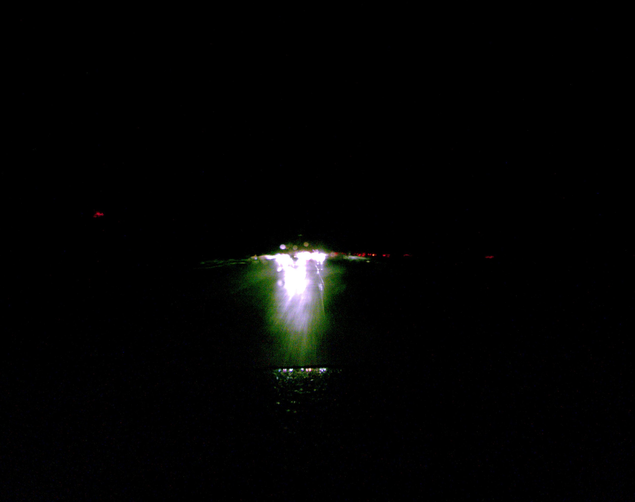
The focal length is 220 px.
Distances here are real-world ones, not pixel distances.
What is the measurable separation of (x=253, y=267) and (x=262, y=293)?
65.3 ft

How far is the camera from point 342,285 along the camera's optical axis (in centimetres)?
1111

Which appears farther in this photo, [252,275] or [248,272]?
[248,272]

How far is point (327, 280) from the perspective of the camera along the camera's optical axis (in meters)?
13.3

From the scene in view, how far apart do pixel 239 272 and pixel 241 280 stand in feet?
22.3

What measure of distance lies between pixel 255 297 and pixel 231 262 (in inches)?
1533

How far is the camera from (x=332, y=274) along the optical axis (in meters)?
16.7

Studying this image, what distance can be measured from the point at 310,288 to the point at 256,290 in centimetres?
253

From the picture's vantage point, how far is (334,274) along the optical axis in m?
16.6

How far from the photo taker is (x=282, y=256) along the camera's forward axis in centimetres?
6863

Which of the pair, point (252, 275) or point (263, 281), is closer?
point (263, 281)

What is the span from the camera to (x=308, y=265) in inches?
1131

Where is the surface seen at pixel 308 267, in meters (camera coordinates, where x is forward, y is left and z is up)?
(25.95, 1.25, -1.58)

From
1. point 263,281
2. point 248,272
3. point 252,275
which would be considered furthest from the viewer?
point 248,272

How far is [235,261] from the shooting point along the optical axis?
47.8 m

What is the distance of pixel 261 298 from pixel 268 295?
0.45 metres

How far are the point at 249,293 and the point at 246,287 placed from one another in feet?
5.39

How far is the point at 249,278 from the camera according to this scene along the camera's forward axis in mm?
15412

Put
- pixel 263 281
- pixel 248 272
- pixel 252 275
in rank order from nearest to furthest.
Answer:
pixel 263 281
pixel 252 275
pixel 248 272

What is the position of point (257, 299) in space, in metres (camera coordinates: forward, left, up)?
(8.29, 2.27, -1.72)

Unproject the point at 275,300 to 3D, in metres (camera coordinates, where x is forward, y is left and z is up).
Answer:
(8.12, 1.56, -1.71)

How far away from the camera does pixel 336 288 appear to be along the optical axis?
407 inches
